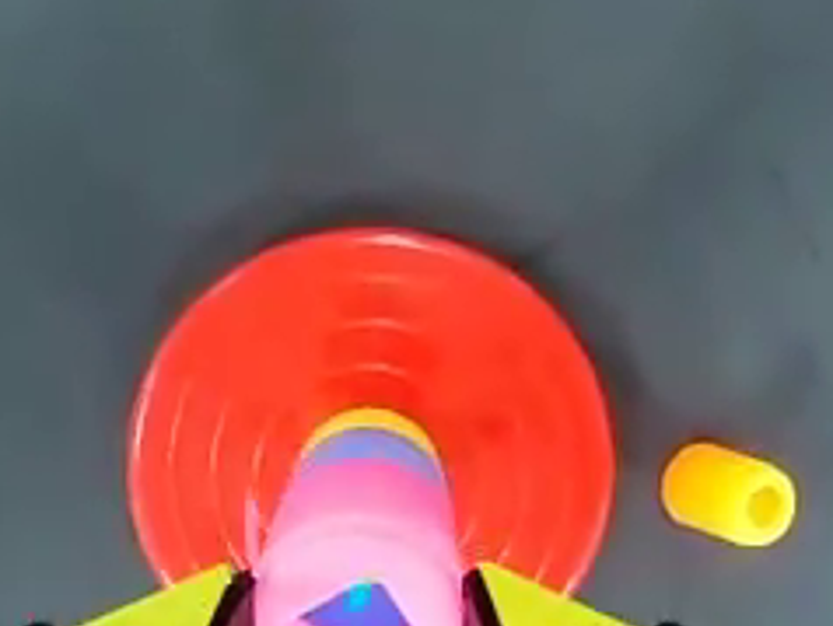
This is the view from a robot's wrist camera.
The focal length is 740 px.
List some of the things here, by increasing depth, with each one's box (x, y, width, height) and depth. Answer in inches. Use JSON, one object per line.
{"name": "orange plastic cup", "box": [662, 441, 136, 108], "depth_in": 8.3}
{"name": "red plate", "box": [126, 227, 486, 364], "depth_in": 9.6}

